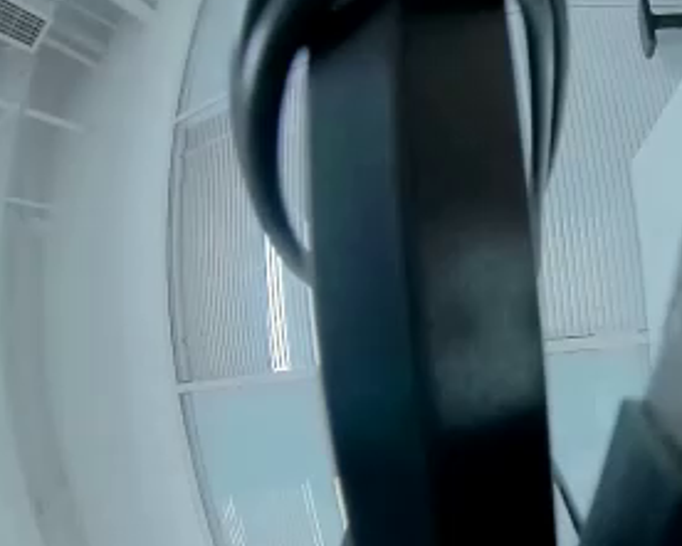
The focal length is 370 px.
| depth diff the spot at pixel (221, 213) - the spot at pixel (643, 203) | 0.7 m. |
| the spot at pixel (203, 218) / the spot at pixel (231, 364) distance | 0.5 m. |
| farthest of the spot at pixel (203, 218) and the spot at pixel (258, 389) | The spot at pixel (203, 218). |
